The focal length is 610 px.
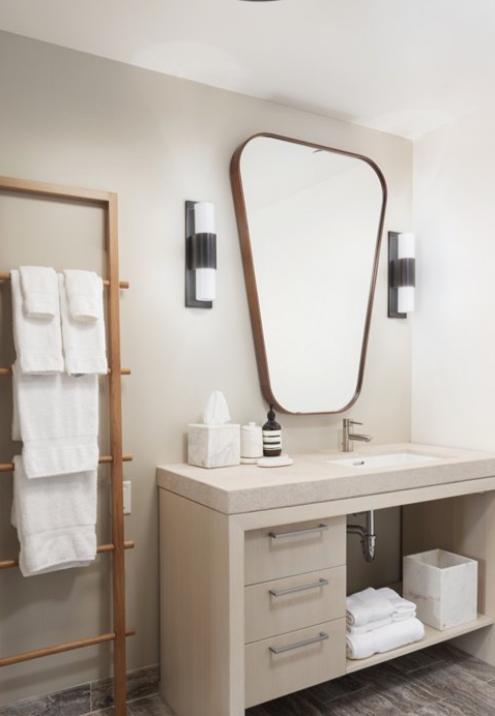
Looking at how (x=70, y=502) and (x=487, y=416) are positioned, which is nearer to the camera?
(x=70, y=502)

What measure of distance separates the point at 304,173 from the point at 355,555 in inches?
67.3

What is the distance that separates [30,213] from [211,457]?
3.42ft

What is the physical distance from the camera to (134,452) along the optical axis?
7.34 feet

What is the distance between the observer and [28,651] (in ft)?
6.64

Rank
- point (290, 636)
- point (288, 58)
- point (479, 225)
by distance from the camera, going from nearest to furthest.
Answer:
1. point (290, 636)
2. point (288, 58)
3. point (479, 225)

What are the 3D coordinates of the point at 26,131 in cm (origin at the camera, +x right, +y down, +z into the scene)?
(-75, -76, 209)

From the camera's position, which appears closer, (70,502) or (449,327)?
(70,502)

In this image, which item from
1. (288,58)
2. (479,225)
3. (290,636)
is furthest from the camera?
(479,225)

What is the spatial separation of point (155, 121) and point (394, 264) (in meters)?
1.28

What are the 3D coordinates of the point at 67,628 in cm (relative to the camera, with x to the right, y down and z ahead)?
(-62, 94, 209)

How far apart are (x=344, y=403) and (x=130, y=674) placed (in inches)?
54.7

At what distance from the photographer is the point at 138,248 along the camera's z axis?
2.28m

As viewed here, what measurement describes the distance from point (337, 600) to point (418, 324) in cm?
147

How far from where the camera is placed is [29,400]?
1.90 m

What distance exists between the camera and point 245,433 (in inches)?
91.6

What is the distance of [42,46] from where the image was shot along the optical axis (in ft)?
7.00

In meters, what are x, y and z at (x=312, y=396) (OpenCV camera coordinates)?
(0.28, 0.17, 2.63)

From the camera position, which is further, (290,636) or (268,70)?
(268,70)

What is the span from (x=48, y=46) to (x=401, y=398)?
2097 millimetres

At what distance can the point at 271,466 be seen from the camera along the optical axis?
2224 millimetres

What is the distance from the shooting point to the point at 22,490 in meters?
1.89

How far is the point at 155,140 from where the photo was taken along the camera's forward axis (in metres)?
2.33
